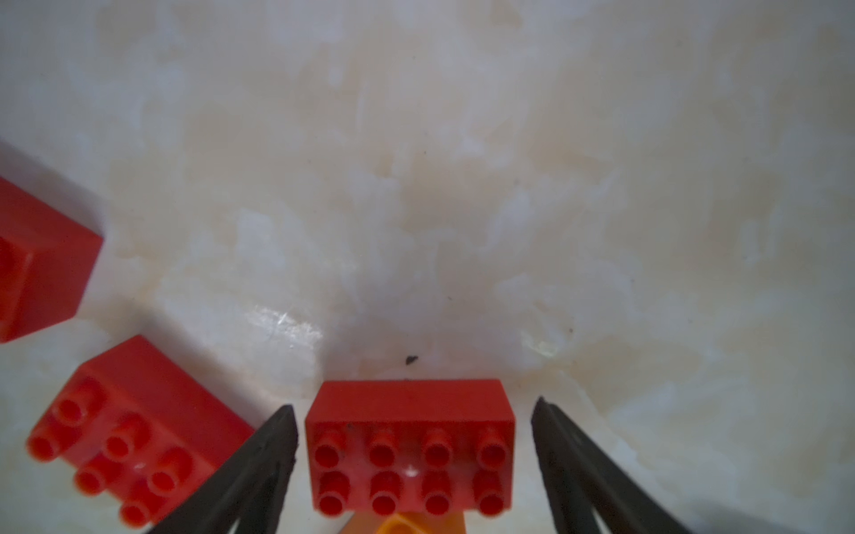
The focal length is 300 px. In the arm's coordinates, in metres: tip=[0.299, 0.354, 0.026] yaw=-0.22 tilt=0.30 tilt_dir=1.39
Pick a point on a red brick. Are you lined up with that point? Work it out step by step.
Red brick: at (410, 444)
Where the gripper would land: (420, 429)
Gap right in the image ≈ -0.003 m
Gap up in the image ≈ 0.000 m
Image right, in the arm's axes = (cos(yaw), sin(yaw)) = (cos(-0.22), sin(-0.22)) = (0.976, -0.218)
Image up, in the arm's axes = (-sin(yaw), cos(yaw)) = (0.218, 0.976)
Move = gap right × image right + gap up × image up = -0.003 × (0.976, -0.218) + 0.000 × (0.218, 0.976) = (-0.003, 0.001) m
Goal = tip + move = (0.299, 0.354) + (-0.003, 0.001) = (0.296, 0.355) m
Length of the move = √((-0.003)² + 0.001²) = 0.003 m
Lined up (within 0.02 m)? 0.003 < 0.02, so yes
